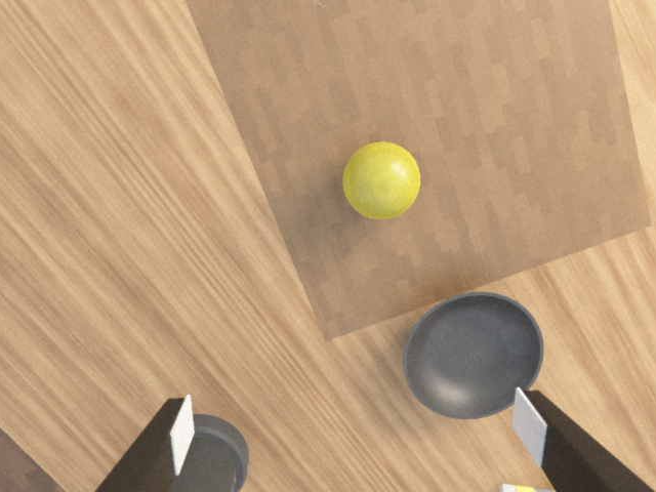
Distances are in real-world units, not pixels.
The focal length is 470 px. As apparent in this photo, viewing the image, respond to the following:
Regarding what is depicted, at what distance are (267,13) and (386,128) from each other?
0.400 ft

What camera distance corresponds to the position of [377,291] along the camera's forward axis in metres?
0.40

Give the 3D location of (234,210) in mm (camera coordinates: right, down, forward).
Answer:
(-76, -29, 379)

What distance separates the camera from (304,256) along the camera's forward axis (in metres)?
0.39

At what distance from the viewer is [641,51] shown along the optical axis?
361 millimetres

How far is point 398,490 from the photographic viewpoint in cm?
45.7

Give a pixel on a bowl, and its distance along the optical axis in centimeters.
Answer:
[473,355], 41.7 centimeters

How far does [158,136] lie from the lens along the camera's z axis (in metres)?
0.36

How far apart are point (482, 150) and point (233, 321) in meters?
0.25

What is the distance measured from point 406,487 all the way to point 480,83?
373 millimetres

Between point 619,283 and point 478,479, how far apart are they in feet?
0.74

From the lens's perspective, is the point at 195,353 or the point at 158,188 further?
the point at 195,353

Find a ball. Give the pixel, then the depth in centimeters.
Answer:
(381, 180), 32.1 centimeters

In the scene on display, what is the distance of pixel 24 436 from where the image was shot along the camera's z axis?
424 mm

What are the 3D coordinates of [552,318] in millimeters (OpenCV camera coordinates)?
(197, 63, 416)

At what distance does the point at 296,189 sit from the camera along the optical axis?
0.38 metres

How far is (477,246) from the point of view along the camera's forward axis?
395mm
